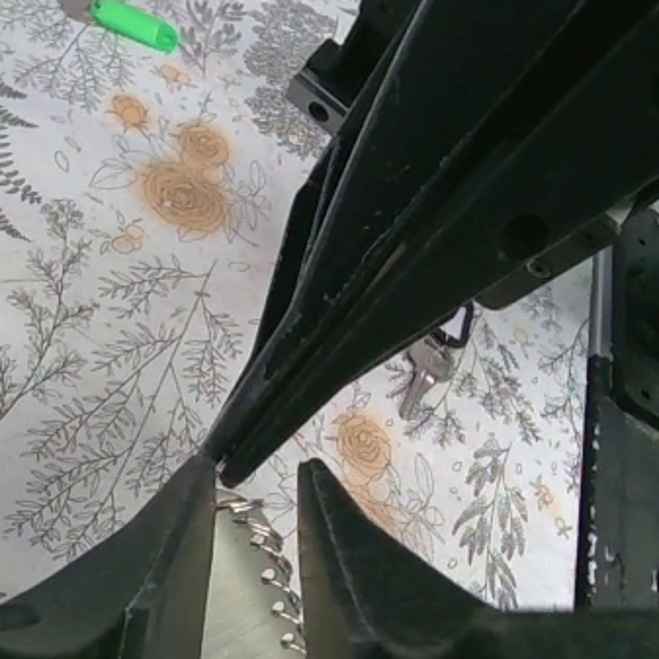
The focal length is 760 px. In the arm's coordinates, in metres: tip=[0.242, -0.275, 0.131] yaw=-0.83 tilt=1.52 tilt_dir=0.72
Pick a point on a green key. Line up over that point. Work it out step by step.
Green key: at (133, 24)
Spot straight below the gripper: (100, 645)
Error right in the picture ≈ -0.030 m (as if seen from straight overhead; perspective puts the point's pixel right of the landing spot)
Error up in the picture ≈ 0.316 m
Picture right, in the arm's axes = (cos(yaw), sin(yaw)) = (cos(-0.83), sin(-0.83)) = (0.675, -0.738)
Picture up, in the arm's axes = (-sin(yaw), cos(yaw)) = (0.738, 0.675)
Move = error right × picture right + error up × picture up = -0.030 × (0.675, -0.738) + 0.316 × (0.738, 0.675) = (0.213, 0.235) m
New position = tip + move = (0.242, -0.275) + (0.213, 0.235) = (0.455, -0.040) m
Distance to move = √(0.213² + 0.235²) = 0.317 m
Lined up before the move (within 0.02 m)? 0.317 ≥ 0.02, so no
